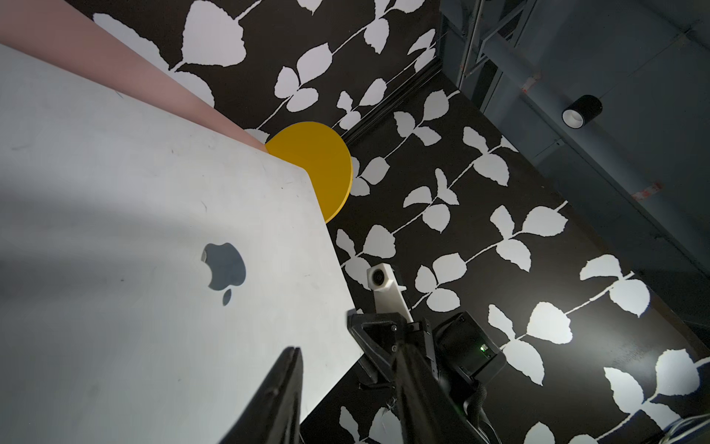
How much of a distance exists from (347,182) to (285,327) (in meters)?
0.28

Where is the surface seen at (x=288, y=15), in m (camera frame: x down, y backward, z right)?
(-0.331, -0.440, -0.106)

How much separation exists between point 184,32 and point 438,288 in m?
0.75

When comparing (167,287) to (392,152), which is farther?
(392,152)

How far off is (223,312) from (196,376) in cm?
3.7

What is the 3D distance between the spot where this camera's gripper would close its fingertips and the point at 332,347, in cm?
14.6

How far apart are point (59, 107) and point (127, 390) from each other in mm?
159

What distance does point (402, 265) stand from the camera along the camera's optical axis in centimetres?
74.5

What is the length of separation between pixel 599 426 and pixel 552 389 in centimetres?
10.3

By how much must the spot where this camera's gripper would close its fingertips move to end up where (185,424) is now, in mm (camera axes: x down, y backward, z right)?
(46, -27, -80)

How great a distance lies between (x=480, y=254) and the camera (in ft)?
2.26

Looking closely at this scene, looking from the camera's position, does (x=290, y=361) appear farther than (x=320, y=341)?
No

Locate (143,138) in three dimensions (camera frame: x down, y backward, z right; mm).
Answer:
(-54, -186, -153)

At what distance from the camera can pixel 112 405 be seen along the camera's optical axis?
10.8 centimetres

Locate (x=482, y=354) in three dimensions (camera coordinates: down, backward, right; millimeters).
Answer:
(162, -309, 166)

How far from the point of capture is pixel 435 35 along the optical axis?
2.304 ft

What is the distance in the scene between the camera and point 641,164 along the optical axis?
5.844 ft

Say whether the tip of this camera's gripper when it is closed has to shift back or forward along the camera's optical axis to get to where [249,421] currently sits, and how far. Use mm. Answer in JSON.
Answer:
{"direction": "back", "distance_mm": 35}

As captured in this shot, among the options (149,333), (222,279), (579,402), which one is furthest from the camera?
(579,402)

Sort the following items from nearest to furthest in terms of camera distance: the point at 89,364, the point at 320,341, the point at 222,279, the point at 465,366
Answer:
the point at 89,364
the point at 222,279
the point at 320,341
the point at 465,366

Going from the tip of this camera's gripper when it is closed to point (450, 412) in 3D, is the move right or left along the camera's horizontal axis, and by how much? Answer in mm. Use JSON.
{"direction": "right", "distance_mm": 25}

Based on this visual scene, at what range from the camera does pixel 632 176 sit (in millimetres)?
1708

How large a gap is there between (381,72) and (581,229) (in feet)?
2.13

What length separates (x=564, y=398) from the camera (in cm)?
59.5

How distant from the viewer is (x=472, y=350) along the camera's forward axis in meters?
0.31

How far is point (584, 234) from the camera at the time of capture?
2.065ft

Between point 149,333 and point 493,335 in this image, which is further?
point 493,335
